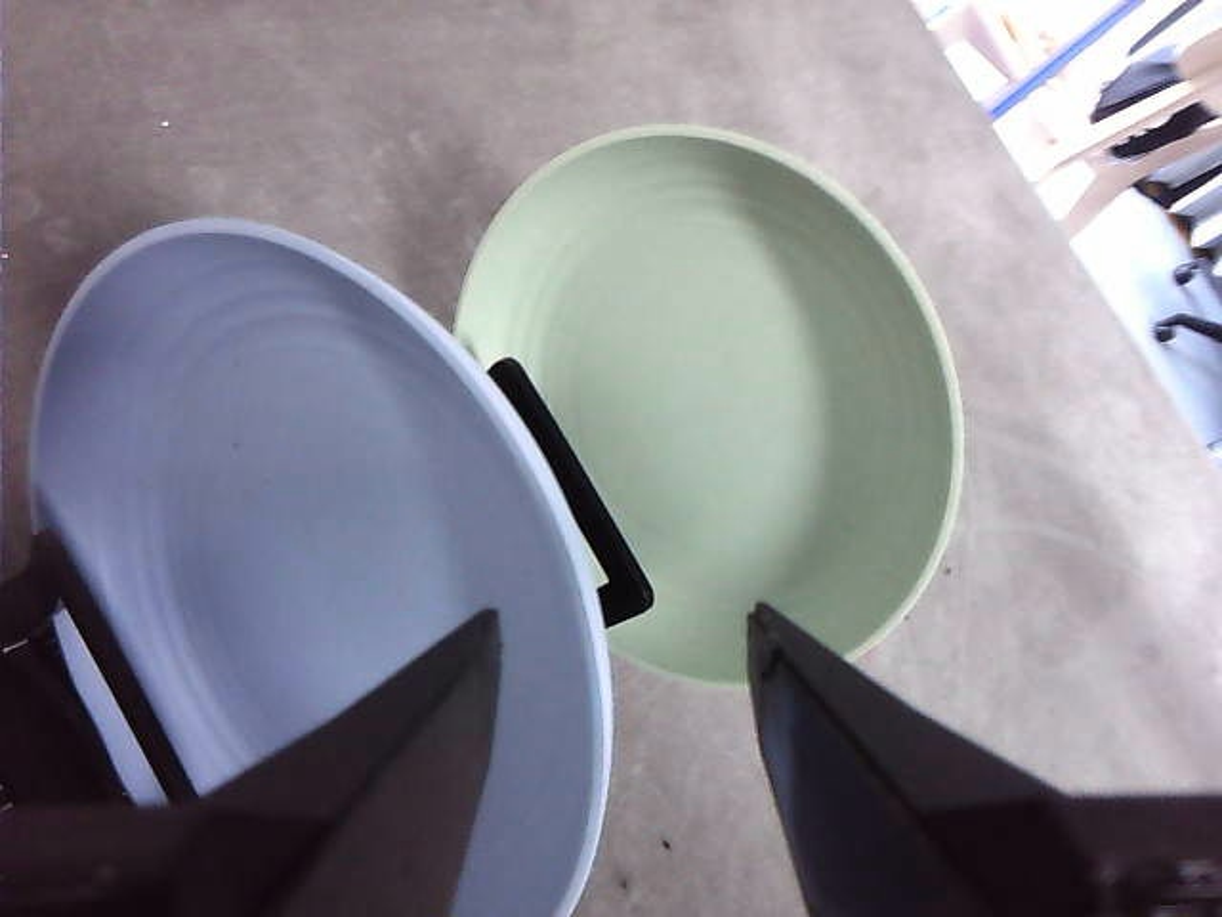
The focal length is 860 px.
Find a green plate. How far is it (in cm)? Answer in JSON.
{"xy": [745, 383], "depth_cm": 31.1}
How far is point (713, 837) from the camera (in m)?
0.371
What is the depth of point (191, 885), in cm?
5.5
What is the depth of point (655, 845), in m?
0.356
